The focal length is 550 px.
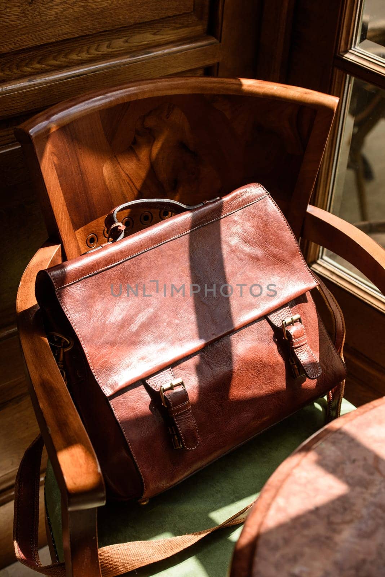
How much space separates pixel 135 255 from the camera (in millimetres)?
882

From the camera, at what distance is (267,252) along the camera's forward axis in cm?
97

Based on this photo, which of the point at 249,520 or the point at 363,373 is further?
the point at 363,373

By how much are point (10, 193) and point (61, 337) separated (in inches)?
17.3

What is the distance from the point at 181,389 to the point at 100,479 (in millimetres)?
215

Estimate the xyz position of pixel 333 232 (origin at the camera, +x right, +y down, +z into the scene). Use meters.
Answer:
(0.27, -0.11, 1.05)

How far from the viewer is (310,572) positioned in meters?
0.47

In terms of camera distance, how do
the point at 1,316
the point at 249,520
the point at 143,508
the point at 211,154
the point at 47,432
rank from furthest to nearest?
the point at 1,316, the point at 211,154, the point at 143,508, the point at 47,432, the point at 249,520

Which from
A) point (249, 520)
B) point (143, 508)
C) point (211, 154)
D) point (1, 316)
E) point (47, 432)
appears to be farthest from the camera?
point (1, 316)

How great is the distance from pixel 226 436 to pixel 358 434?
1.12 ft

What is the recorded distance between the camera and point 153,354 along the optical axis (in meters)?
0.85

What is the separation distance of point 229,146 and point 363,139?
385 millimetres

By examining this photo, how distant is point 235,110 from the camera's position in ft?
3.42

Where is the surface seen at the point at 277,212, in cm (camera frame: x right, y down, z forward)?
(15, -14, 99)

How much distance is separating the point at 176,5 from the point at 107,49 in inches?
6.9

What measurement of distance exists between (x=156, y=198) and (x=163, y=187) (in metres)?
0.03

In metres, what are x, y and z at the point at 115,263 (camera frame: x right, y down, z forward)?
(-0.12, -0.04, 0.87)

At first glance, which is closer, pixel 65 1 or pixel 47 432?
pixel 47 432

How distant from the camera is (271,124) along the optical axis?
3.48ft

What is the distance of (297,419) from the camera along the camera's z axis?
3.41 feet

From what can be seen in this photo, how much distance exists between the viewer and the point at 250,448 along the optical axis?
995 mm

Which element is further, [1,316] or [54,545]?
[1,316]

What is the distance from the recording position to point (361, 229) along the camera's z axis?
4.51 ft
